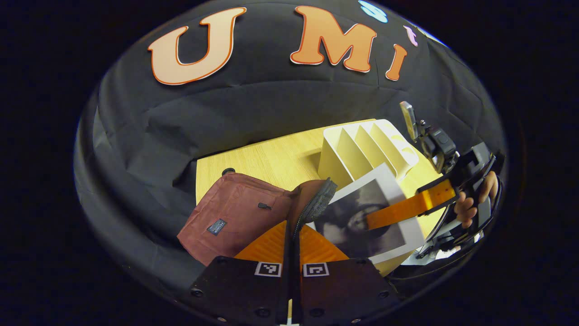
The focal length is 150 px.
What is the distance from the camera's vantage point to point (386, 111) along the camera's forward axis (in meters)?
0.80

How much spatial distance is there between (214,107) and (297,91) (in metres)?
0.31

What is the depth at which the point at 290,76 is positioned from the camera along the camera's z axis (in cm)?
41.4

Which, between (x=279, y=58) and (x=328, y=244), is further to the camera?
(x=279, y=58)

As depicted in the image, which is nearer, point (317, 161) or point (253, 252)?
point (253, 252)

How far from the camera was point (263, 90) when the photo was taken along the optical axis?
17.03 inches

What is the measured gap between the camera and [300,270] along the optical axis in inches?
2.55

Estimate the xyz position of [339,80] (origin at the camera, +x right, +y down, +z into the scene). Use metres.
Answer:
(0.212, -0.391, 0.478)

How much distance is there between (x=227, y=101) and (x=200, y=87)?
0.382 ft

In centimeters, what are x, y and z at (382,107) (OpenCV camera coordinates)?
(62.7, -42.5, 74.5)

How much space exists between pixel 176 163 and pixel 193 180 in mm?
116

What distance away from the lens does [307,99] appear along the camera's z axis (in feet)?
1.76

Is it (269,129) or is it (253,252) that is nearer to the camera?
(253,252)

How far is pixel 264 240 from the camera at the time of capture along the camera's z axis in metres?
0.10

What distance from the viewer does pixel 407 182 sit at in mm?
476

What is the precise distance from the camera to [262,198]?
383 mm

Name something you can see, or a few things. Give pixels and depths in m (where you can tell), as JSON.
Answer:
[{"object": "white-bordered book", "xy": [362, 217]}, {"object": "maroon schoolbag", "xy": [235, 213], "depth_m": 0.339}, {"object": "wooden desk", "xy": [262, 158], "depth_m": 0.604}, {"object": "cream bookshelf", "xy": [362, 145]}]

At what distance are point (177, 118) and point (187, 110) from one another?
2.00 inches
